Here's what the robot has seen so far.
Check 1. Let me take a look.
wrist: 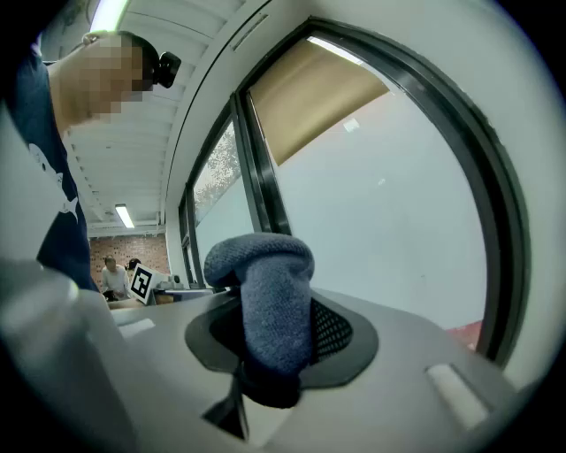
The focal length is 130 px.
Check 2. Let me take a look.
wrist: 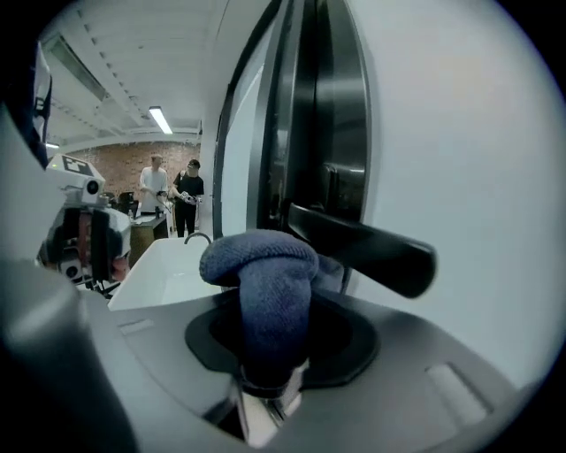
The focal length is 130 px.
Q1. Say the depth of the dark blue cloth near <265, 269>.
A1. Approximately 6.6cm

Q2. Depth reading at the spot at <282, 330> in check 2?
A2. Approximately 6.7cm

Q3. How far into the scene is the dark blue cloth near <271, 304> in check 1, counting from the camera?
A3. Approximately 7.1cm

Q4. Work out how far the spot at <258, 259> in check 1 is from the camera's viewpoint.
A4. Approximately 7.8cm

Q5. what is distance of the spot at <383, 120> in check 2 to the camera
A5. Approximately 8.7cm

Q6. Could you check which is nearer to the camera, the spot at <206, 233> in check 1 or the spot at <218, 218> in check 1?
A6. The spot at <218, 218> in check 1

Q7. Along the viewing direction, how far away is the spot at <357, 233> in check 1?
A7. Approximately 41.3cm

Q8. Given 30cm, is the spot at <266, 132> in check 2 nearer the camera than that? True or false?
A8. True

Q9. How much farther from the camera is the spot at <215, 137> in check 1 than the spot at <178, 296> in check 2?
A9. 20.5cm

